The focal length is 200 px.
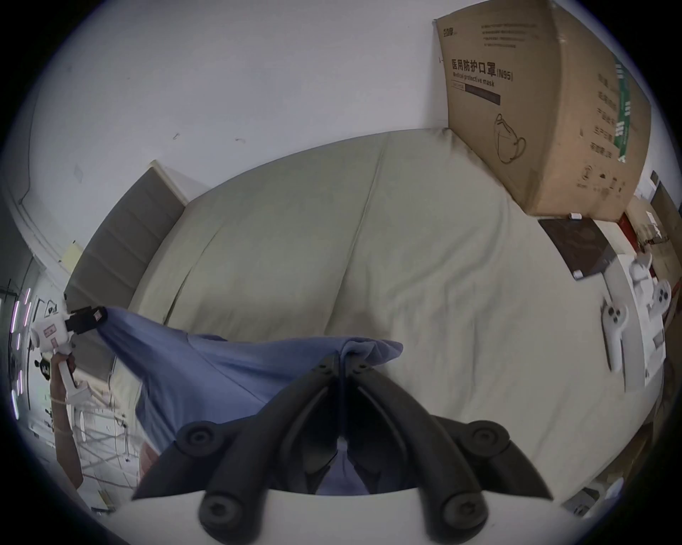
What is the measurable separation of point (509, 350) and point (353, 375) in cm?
26.1

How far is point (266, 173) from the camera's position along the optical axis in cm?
73.3

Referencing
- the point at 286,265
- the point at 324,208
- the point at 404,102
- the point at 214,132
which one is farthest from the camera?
the point at 214,132

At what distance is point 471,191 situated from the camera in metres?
0.38

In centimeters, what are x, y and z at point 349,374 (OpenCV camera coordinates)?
(0.4, 4.5, 8.2)

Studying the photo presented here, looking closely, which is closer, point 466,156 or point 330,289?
point 330,289

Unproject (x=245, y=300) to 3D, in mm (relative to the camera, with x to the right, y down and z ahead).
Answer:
(-188, 55, 370)

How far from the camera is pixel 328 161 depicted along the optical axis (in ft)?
2.05

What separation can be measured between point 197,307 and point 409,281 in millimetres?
470

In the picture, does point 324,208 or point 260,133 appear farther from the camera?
point 260,133

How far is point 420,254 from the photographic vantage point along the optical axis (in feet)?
1.06

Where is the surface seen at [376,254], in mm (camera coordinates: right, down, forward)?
(62, -32, 346)

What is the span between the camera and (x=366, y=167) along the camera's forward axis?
1.753 feet

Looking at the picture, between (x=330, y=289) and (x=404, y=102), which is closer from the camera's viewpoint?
(x=330, y=289)

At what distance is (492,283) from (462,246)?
0.08 meters

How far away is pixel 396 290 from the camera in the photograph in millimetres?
299

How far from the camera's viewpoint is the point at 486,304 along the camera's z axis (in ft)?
0.80

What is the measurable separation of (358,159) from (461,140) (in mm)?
402

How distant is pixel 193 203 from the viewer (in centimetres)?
91.5

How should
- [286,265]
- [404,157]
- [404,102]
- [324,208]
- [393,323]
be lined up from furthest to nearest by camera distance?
[404,102] > [404,157] > [324,208] > [286,265] > [393,323]

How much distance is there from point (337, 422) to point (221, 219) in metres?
0.73

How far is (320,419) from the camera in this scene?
68 millimetres

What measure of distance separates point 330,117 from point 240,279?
0.72m
